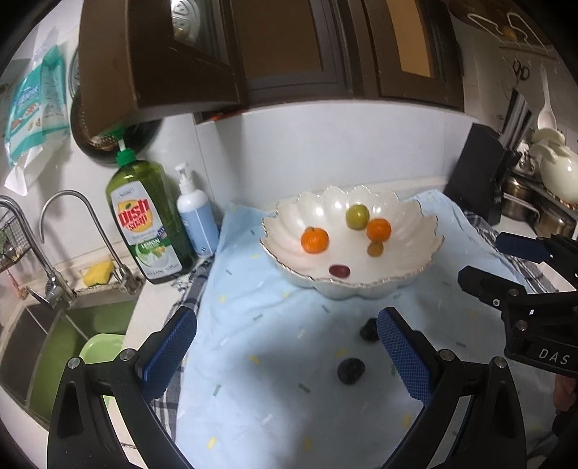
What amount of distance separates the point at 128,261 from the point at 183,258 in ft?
0.652

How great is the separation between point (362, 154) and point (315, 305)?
0.339 metres

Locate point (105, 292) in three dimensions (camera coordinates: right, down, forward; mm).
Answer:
(-432, 113, 392)

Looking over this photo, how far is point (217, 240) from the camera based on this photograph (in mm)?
416

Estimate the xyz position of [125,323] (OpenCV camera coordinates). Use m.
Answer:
(-0.376, 0.182, 0.394)

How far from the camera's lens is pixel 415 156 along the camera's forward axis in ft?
1.481

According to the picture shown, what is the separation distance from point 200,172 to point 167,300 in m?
0.248

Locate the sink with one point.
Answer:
(54,336)

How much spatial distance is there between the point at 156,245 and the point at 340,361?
33.2 cm

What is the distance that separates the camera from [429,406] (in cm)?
4.1

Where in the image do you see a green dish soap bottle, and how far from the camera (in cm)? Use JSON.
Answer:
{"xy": [152, 224], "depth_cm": 31.5}

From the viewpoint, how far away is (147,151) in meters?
0.345

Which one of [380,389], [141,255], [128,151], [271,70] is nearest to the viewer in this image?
[380,389]

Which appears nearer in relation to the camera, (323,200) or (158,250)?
(158,250)

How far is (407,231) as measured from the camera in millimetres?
354

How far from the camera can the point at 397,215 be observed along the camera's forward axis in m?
0.382

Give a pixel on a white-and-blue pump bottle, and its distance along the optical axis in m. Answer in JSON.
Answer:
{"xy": [197, 217], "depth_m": 0.367}

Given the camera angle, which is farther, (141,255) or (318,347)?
(141,255)

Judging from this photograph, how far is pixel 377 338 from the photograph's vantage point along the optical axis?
0.743 ft

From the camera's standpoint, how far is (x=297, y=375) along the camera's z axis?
21.2 cm
